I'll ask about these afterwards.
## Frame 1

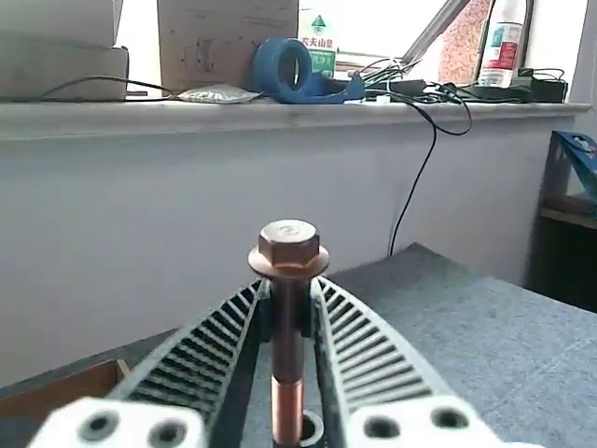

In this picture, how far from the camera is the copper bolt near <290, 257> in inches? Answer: 4.9
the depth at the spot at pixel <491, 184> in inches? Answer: 37.1
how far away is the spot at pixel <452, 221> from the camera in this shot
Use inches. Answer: 34.7
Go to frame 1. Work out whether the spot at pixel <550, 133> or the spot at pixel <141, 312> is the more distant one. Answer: spot at pixel <550, 133>
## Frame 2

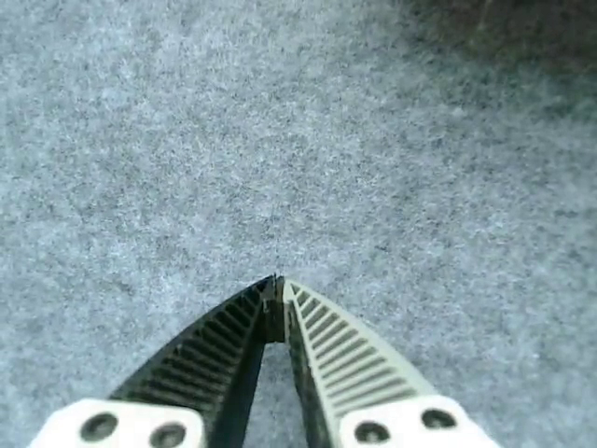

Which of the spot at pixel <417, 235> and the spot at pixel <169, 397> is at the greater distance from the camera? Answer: spot at pixel <417, 235>
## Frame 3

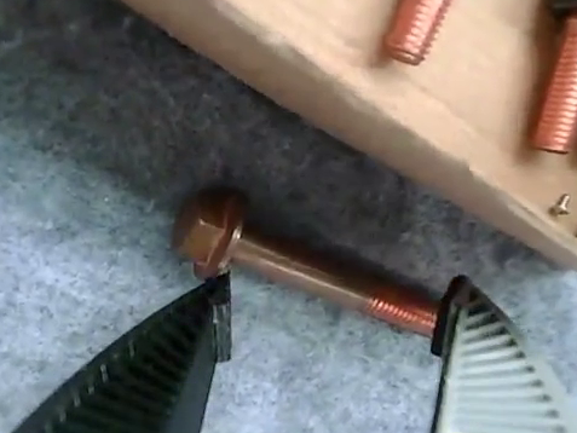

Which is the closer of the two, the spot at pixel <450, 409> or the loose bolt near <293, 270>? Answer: spot at pixel <450, 409>
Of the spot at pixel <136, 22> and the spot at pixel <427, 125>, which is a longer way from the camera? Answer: spot at pixel <427, 125>
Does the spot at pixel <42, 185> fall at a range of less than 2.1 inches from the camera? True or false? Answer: False
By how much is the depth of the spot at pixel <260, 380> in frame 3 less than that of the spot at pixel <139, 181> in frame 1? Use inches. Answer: 12.8
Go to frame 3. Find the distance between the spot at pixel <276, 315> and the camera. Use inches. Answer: 4.9
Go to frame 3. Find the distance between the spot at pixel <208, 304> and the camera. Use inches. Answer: 4.5
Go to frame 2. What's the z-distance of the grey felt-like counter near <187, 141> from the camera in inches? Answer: 5.3
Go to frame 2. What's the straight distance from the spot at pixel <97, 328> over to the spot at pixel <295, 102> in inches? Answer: 3.8
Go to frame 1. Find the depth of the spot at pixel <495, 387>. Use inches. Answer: 17.4
